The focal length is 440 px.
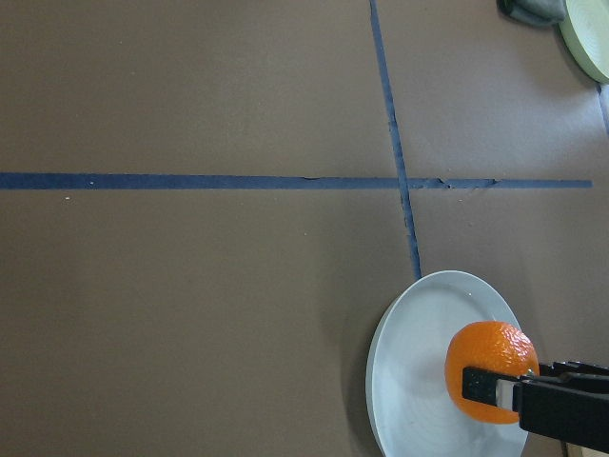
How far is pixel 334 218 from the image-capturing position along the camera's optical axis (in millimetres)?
359

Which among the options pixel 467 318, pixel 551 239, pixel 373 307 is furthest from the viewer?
pixel 551 239

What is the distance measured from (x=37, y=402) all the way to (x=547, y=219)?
0.511 metres

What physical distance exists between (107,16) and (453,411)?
407mm

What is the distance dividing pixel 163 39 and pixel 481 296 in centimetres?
34.3

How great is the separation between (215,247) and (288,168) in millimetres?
87

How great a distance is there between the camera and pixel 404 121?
418 millimetres

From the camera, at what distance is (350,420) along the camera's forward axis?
33.4 centimetres

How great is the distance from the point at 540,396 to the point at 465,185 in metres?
0.228

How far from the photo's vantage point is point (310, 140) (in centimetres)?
36.1

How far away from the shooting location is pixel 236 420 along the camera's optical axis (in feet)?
0.960

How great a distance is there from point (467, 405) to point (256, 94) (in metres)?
0.286

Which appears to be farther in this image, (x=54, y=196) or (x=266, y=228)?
(x=266, y=228)

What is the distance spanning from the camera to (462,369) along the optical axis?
33.7cm

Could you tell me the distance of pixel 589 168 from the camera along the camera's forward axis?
571mm

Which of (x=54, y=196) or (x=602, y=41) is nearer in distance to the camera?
(x=54, y=196)

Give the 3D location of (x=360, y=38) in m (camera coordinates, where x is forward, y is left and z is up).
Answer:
(0.408, -0.051, 0.177)

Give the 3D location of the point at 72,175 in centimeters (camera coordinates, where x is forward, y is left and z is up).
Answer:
(26.9, 14.1, 3.4)

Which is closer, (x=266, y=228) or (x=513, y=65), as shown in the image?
(x=266, y=228)

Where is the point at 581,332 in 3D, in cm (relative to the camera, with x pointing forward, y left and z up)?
(50.2, -31.5, -11.6)

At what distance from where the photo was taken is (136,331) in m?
0.272

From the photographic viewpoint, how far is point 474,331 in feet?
1.147

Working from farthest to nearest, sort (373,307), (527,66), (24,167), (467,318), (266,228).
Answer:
(527,66) → (467,318) → (373,307) → (266,228) → (24,167)
